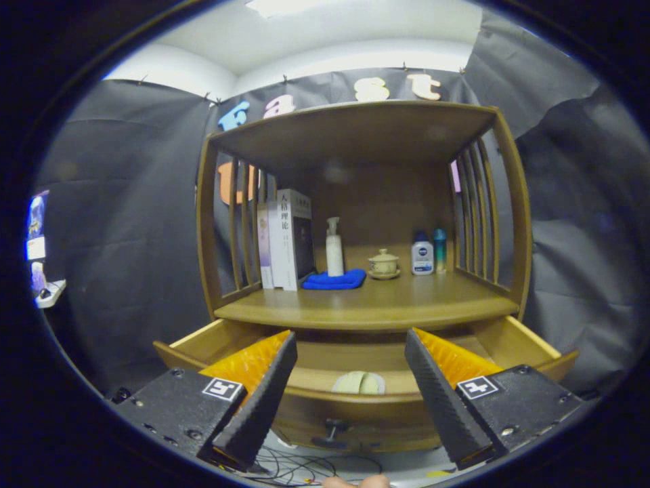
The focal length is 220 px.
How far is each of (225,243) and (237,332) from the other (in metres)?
0.827

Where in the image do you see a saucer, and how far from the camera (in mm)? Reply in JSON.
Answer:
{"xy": [384, 276], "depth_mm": 544}

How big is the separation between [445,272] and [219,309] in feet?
1.890

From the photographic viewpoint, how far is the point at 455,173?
51.2cm

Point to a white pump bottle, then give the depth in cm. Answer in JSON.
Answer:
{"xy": [335, 247], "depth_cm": 59.5}

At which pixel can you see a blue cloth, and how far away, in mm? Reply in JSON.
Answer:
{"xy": [335, 280], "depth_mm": 506}

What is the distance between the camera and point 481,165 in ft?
1.209

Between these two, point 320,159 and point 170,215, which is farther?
point 170,215

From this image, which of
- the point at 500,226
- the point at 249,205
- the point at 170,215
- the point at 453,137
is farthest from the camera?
the point at 170,215

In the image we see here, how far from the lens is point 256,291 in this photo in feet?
1.674

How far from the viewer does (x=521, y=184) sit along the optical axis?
215mm

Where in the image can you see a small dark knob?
(335, 428)

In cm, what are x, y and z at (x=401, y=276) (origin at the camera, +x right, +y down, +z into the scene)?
(21.1, 10.5, 57.1)

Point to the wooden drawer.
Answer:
(523, 345)

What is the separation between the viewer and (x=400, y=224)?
605 millimetres

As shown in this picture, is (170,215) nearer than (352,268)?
No

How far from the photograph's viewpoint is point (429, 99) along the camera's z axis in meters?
0.784

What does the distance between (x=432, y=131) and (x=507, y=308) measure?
0.414m

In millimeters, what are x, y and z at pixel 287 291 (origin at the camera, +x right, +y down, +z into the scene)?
(-90, 127, 495)

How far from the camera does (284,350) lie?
0.114 metres

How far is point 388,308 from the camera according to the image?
33.6 centimetres

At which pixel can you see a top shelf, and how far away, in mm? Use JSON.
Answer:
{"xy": [355, 125], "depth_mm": 366}

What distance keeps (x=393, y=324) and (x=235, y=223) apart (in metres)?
0.393
